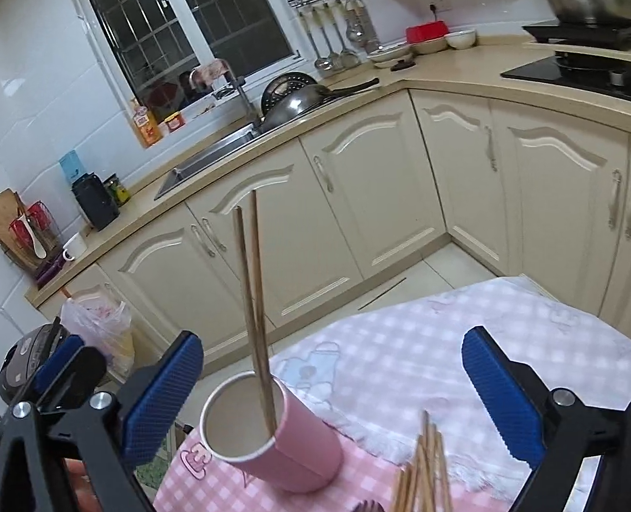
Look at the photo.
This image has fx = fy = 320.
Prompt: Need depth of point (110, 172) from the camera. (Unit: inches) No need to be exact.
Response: 53 in, roughly.

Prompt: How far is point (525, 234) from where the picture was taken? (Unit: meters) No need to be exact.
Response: Approximately 0.82 m.

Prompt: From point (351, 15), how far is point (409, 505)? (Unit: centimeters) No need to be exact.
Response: Roughly 178 cm in a straight line.

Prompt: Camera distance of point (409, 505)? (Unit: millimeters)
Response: About 197 mm.

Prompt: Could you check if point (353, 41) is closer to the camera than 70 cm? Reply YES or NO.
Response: NO

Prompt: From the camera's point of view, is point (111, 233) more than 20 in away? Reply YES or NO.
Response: YES

